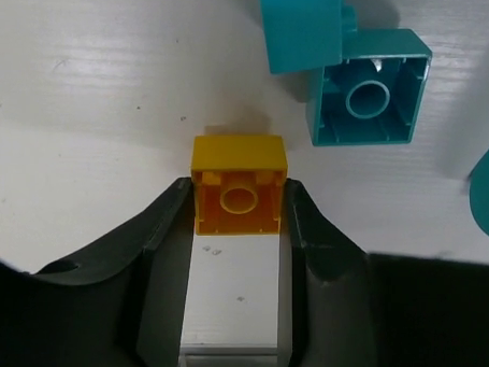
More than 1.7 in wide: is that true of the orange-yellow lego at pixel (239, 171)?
no
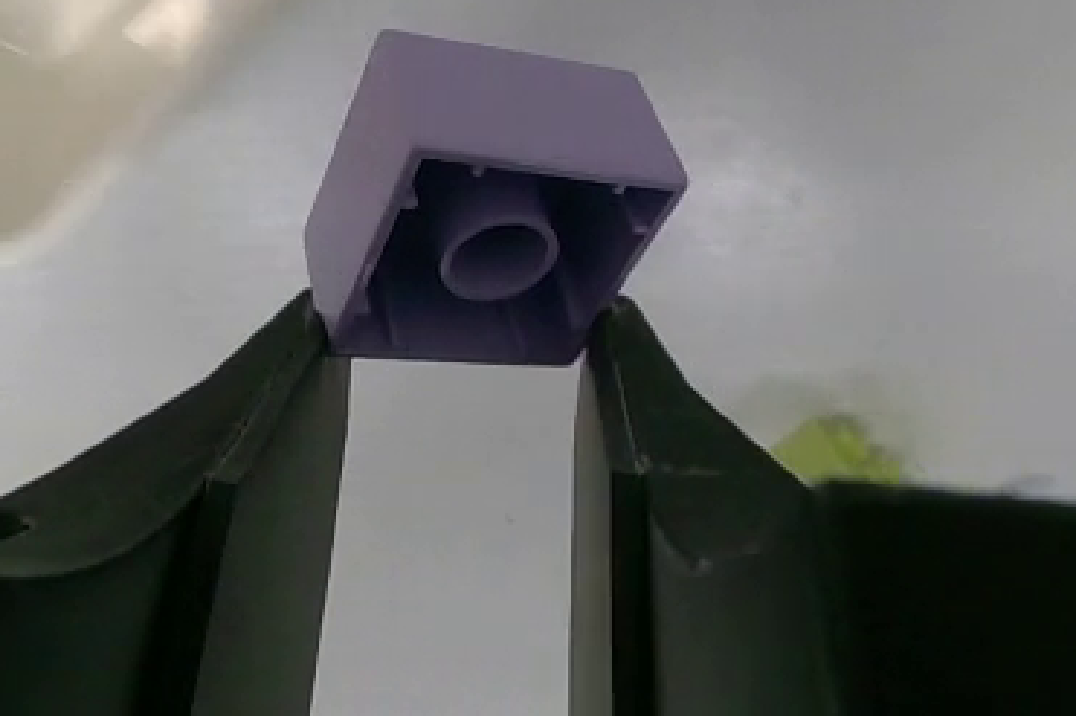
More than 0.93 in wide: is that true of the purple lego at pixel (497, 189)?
yes
